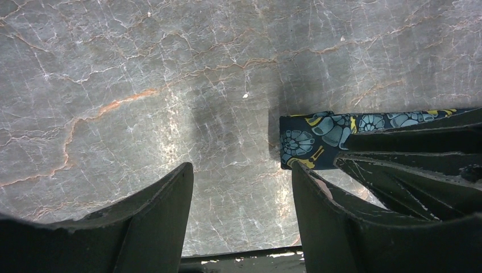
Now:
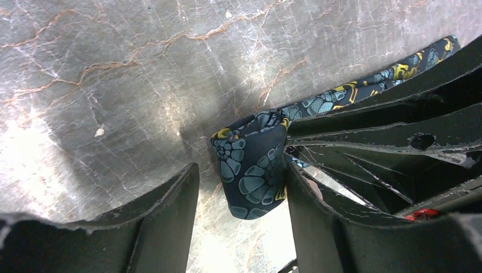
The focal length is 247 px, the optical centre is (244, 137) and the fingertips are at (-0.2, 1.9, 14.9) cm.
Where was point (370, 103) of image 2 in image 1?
[434, 125]
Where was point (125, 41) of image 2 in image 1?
[273, 48]
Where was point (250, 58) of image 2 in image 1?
[351, 71]
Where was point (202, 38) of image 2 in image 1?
[319, 52]
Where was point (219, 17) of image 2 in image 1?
[335, 40]
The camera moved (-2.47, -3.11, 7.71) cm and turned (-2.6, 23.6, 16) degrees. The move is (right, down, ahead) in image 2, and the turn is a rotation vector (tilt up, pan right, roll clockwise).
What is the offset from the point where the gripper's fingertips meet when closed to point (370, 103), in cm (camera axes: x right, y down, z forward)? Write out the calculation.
In image 1: (434, 125)
Lens distortion: small
Without the rotation = (434, 125) rotated by (2.6, -23.6, -16) degrees = (298, 87)
Disparity in x = 298 - 370 = -72 px
Pixels from centre = 298 - 244 = 54 px
Depth = (focal length * move right - pixels from centre * move ahead) / disparity = (247 * (-2.47) - 54 * 7.71) / (-72) = (-610.09 - 416.34) / (-72) = -1026.43 / (-72) = 14.3 cm
Right of the camera = (x - centre x) * depth / focal length = (370 - 244) * 14.3 / 247 = 7.3 cm
Down from the camera = (y - centre y) * depth / focal length = (103 - 137) * 14.3 / 247 = -2.0 cm
Offset = (right, down, depth) - fingertips = (7.3, -2.0, 14.3) - (-0.2, 1.9, 14.9) = (7.5, -3.9, -0.6) cm
Would the fingertips close on that exact spot? no
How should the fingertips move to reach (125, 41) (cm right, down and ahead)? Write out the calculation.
In image 1: (273, 48)
Lens distortion: small
Without the rotation = (273, 48) rotated by (2.6, -23.6, -16) degrees = (140, 39)
Disparity in x = 140 - 125 = 15 px
Pixels from centre = 140 - 244 = -104 px
Depth = (focal length * move right - pixels from centre * move ahead) / disparity = (247 * (-2.47) - (-104) * 7.71) / 15 = (-610.09 - (-801.84)) / 15 = 191.75 / 15 = 12.8 cm
Right of the camera = (x - centre x) * depth / focal length = (125 - 244) * 12.8 / 247 = -6.2 cm
Down from the camera = (y - centre y) * depth / focal length = (41 - 137) * 12.8 / 247 = -5.0 cm
Offset = (right, down, depth) - fingertips = (-6.2, -5.0, 12.8) - (-0.2, 1.9, 14.9) = (-6.0, -6.9, -2.1) cm
Would the fingertips close on that exact spot? no
